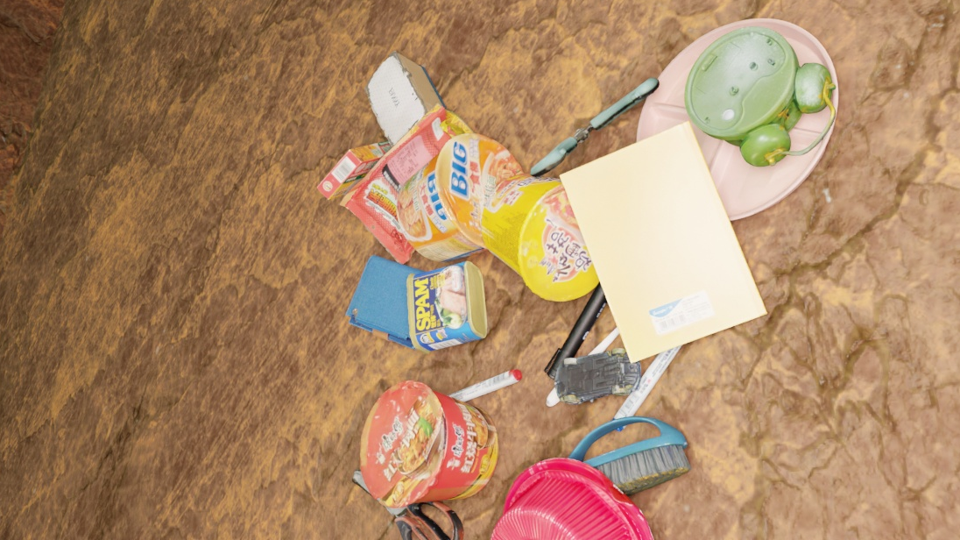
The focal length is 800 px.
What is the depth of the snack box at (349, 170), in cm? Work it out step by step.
Edges: (327, 198), (385, 140)
Real size across the line of sight ~ 11.9 cm
Size in pixels = sqrt((385 - 327)**2 + (198 - 140)**2) = 82 px
Distance from the camera = focal length * real size / size in pixels = 800 * 11.9 / 82 = 116.1 cm
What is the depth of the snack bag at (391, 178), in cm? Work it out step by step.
Edges: (438, 107), (438, 260)
Real size across the line of sight ~ 21.3 cm
Size in pixels = 260 - 107 = 153 px
Distance from the camera = focal length * real size / size in pixels = 800 * 21.3 / 153 = 111.4 cm
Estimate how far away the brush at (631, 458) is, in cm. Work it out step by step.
Edges: (568, 457), (687, 457)
Real size across the line of sight ~ 11.7 cm
Size in pixels = 687 - 568 = 119 px
Distance from the camera = focal length * real size / size in pixels = 800 * 11.7 / 119 = 78.7 cm
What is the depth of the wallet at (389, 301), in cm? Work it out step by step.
Edges: (412, 267), (388, 339)
Real size across the line of sight ~ 10.3 cm
Size in pixels = sqrt((412 - 388)**2 + (339 - 267)**2) = 76 px
Distance from the camera = focal length * real size / size in pixels = 800 * 10.3 / 76 = 108.4 cm
